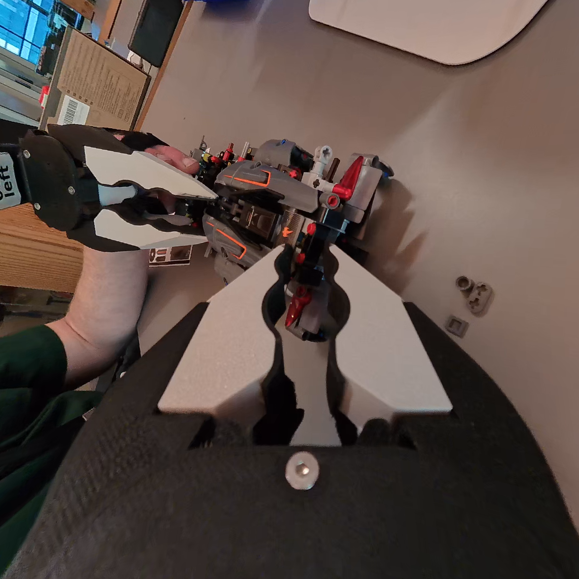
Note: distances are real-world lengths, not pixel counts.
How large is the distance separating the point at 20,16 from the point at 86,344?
632.3cm

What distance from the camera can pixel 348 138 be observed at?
0.209m

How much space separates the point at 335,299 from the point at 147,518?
7.5 centimetres

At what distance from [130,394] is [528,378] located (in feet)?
0.490

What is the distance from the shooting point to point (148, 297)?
0.450 metres

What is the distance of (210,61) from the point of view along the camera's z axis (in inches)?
16.50

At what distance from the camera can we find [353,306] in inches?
3.61

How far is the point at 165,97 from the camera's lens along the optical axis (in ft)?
1.805

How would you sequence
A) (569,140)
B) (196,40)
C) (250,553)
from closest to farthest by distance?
1. (250,553)
2. (569,140)
3. (196,40)

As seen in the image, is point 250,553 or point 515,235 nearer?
point 250,553

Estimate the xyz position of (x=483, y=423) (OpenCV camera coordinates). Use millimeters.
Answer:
(42, 28, 60)

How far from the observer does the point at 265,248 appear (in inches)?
6.73

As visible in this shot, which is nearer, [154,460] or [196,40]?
[154,460]

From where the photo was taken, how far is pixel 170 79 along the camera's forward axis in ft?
1.776

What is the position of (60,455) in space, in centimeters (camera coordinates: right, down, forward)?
(-24.8, 17.9, 34.1)

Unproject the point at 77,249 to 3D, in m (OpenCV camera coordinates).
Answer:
(-0.493, -0.101, 0.699)

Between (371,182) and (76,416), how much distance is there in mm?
440

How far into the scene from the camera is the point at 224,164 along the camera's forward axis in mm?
275

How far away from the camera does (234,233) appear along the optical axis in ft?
0.620

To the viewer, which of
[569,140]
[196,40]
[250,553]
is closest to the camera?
[250,553]

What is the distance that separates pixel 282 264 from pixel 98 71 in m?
0.733

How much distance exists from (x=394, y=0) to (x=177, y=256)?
0.348 m
